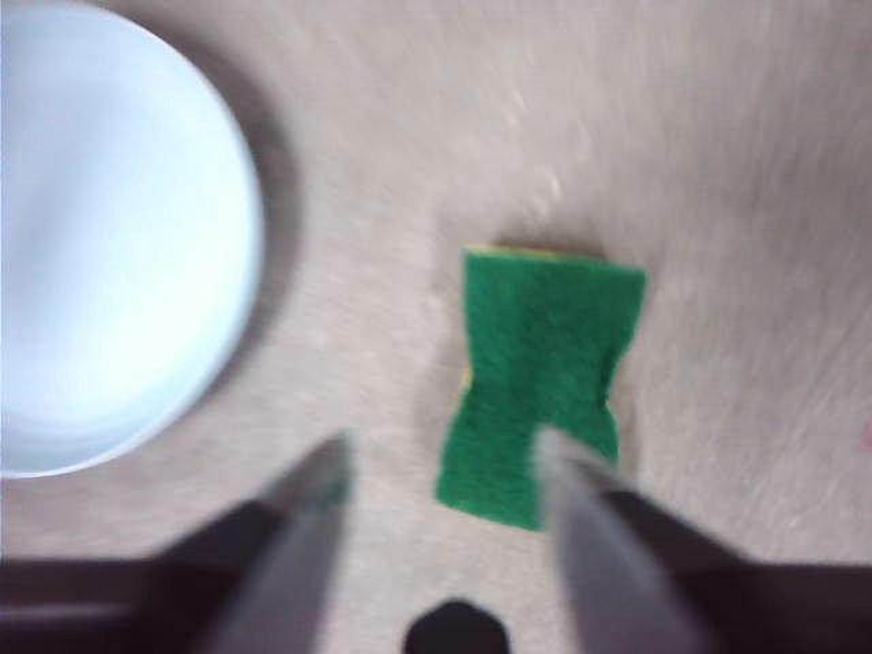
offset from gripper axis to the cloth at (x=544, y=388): Right 1.4 in, down 1.2 in
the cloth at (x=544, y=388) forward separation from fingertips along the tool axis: 3.4 in
